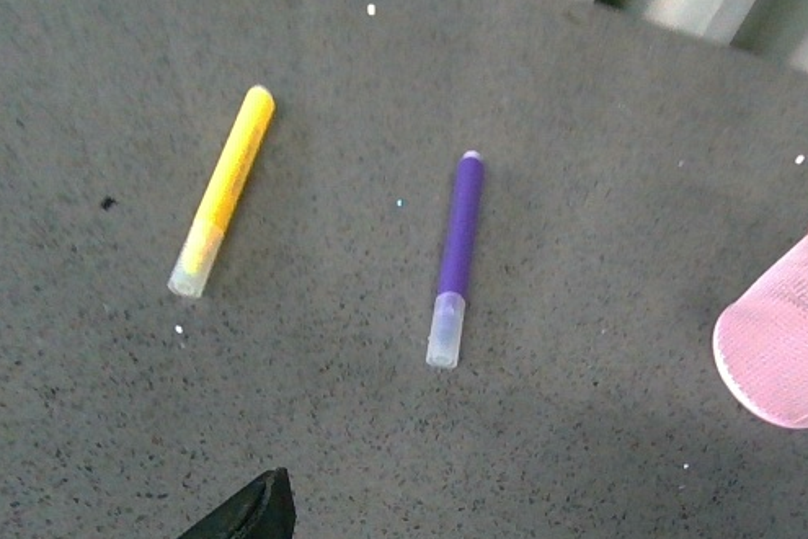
required lateral move for the purple pen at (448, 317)	left
the purple pen distance from viewpoint (inches)	13
